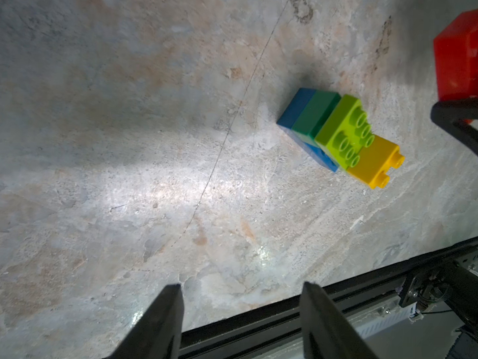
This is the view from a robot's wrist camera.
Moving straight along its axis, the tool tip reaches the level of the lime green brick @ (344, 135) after 0.08 metres.
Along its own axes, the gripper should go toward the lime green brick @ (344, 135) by 0.07 metres right and 0.04 metres up.
